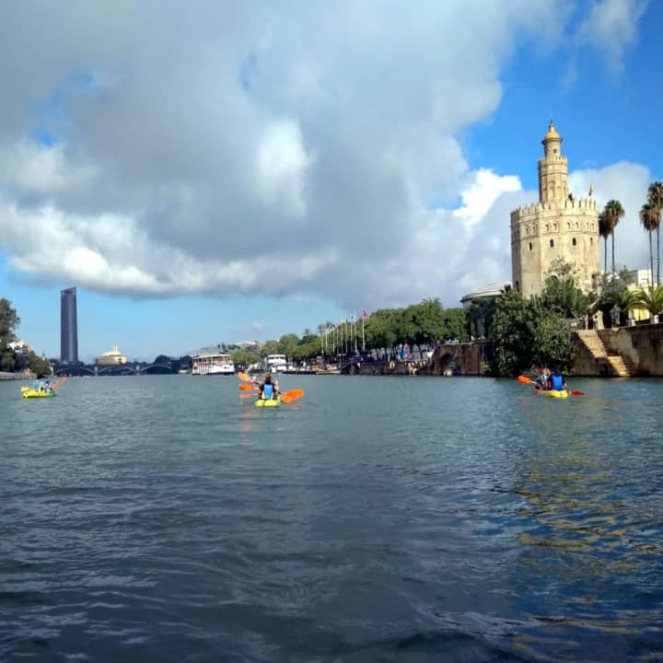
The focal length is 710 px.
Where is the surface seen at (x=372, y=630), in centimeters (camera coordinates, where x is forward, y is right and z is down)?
(681, 39, 286)

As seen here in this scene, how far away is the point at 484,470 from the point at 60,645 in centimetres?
1064

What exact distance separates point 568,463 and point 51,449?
49.7 feet

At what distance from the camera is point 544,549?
916 centimetres

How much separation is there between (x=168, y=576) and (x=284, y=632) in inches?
87.9

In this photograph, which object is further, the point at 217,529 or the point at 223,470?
the point at 223,470

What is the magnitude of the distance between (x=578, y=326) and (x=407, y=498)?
58.3m

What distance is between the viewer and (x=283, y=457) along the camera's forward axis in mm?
18344

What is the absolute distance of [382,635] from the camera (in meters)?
6.68

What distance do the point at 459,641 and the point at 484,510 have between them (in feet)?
16.9

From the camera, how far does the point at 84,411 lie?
42.6m

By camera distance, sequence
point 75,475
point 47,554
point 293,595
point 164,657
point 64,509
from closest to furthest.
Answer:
1. point 164,657
2. point 293,595
3. point 47,554
4. point 64,509
5. point 75,475

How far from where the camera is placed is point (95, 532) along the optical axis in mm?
10648

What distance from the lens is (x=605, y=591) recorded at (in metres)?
7.57

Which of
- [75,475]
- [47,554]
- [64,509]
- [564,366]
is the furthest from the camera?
[564,366]

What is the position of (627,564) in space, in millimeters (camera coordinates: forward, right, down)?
(8461, 3519, 2763)

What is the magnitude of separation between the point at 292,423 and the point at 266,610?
21.2 metres

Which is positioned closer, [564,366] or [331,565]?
[331,565]

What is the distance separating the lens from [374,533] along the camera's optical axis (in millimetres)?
10125

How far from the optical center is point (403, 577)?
27.0 feet

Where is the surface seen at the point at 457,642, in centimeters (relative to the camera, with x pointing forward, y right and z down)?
(648, 114, 283)

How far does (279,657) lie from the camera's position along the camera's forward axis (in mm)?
6332

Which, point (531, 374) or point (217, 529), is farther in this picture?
point (531, 374)
